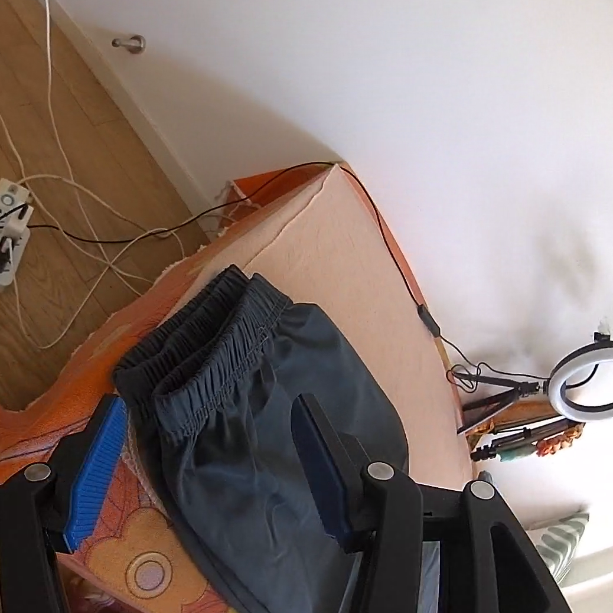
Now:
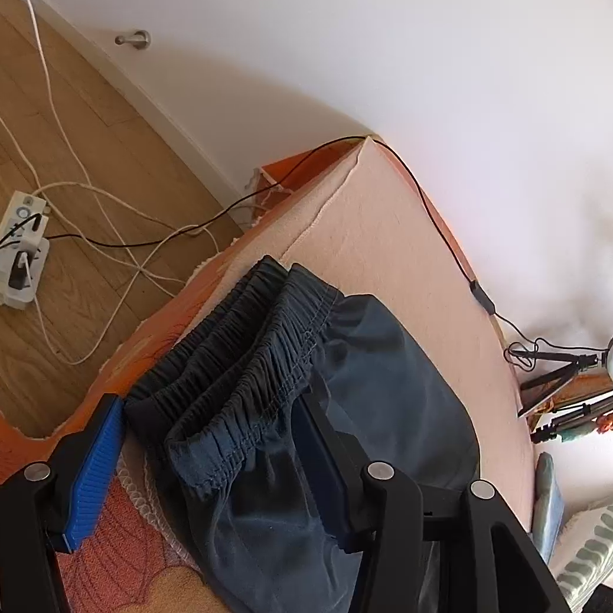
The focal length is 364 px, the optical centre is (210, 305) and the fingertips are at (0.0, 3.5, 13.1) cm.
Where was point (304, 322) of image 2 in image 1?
[259, 319]
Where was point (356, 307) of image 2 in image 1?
[302, 313]
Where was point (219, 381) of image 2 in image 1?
[190, 359]
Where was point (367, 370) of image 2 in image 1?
[308, 364]
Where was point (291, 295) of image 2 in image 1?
[251, 298]
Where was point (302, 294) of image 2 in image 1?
[259, 298]
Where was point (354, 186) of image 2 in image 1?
[315, 210]
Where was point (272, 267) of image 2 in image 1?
[236, 275]
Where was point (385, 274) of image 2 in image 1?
[334, 290]
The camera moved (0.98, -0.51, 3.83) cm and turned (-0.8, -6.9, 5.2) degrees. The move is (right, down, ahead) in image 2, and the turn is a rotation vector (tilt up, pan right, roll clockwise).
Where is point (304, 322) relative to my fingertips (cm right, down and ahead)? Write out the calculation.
Same point in image 1: (259, 319)
Lens distortion: small
Without the rotation = (259, 319) rotated by (0.8, 6.9, -5.2) degrees = (305, 308)
Parallax in y = 308 - 322 = -14 px
Pixels from centre = 308 - 305 = 3 px
Depth = (focal length * move down - pixels from centre * move ahead) / parallax = (364 * (-0.51) - 3 * 3.83) / (-14) = (-185.64 - 11.49) / (-14) = -197.13 / (-14) = 14.1 cm
Right of the camera = (x - centre x) * depth / focal length = (304 - 210) * 14.1 / 364 = 3.6 cm
Down from the camera = (y - centre y) * depth / focal length = (322 - 305) * 14.1 / 364 = 0.7 cm
Offset = (right, down, depth) - fingertips = (3.6, 0.7, 14.1) - (0.0, 3.5, 13.1) = (3.6, -2.8, 1.0) cm
Would closing now pinch that exact spot? no
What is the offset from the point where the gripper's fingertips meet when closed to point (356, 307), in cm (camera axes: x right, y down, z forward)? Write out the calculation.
Same point in image 1: (302, 313)
Lens distortion: small
Without the rotation = (302, 313) rotated by (0.8, 6.9, -5.2) degrees = (350, 297)
Parallax in y = 297 - 307 = -10 px
Pixels from centre = 297 - 305 = -8 px
Depth = (focal length * move down - pixels from centre * move ahead) / parallax = (364 * (-0.51) - (-8) * 3.83) / (-10) = (-185.64 - (-30.64)) / (-10) = -155 / (-10) = 15.5 cm
Right of the camera: about 6.6 cm
Down from the camera: about 0.1 cm
Offset = (right, down, depth) - fingertips = (6.6, 0.1, 15.5) - (0.0, 3.5, 13.1) = (6.6, -3.4, 2.4) cm
Would closing now pinch that exact spot? no
